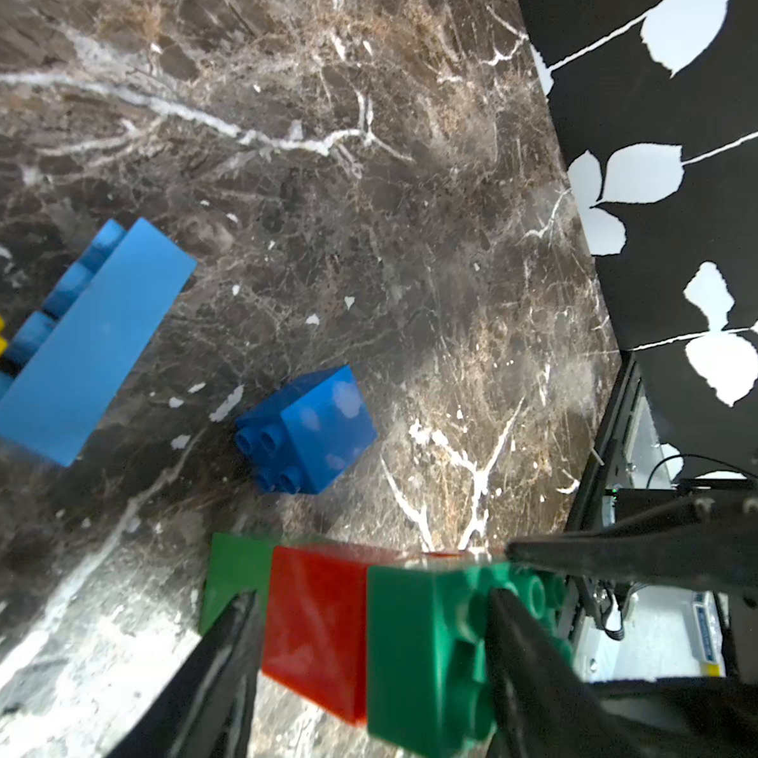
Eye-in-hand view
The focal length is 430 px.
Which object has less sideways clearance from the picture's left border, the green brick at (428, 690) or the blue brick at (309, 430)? the blue brick
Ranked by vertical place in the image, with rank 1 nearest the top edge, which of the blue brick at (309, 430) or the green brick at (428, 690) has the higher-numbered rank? the green brick
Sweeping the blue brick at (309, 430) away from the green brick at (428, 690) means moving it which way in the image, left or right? left
